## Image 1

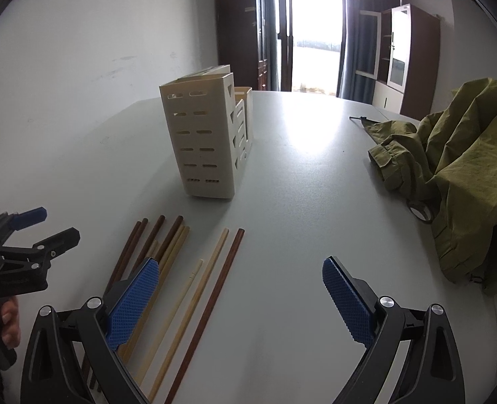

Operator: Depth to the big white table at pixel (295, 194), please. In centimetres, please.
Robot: 30.0 centimeters.
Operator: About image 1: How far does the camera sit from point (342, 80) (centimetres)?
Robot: 249.2 centimeters.
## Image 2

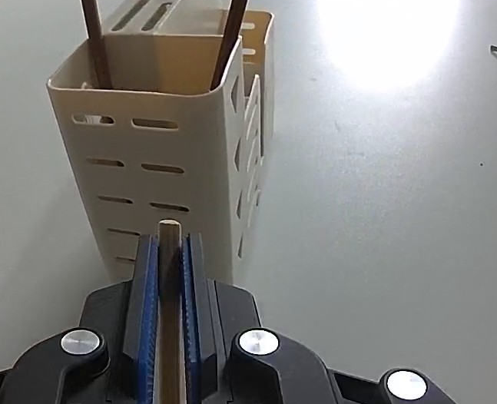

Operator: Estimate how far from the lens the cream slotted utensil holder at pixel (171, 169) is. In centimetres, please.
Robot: 19.9 centimeters.
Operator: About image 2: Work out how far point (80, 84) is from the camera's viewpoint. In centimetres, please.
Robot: 20.7 centimeters.
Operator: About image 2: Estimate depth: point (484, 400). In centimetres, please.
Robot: 24.5 centimeters.
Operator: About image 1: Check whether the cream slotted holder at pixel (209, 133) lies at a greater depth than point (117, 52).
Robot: No.
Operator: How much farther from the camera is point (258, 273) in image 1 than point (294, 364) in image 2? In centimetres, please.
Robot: 13.1 centimeters.
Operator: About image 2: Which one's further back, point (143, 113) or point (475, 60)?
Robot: Point (475, 60).
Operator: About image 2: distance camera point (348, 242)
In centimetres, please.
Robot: 33.7 centimeters.
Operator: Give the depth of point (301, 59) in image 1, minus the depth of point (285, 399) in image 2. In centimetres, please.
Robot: 254.2 centimeters.
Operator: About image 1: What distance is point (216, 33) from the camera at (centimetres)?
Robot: 167.2 centimeters.
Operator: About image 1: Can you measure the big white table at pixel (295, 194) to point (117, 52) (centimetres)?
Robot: 114.2 centimeters.
